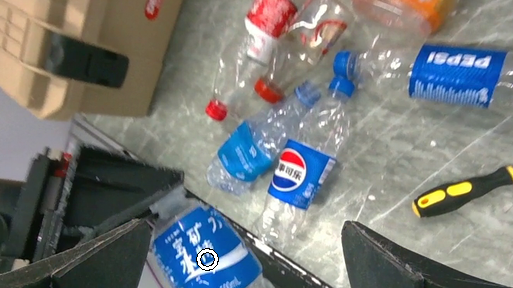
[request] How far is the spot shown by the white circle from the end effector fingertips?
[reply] Around 4.0 inches.
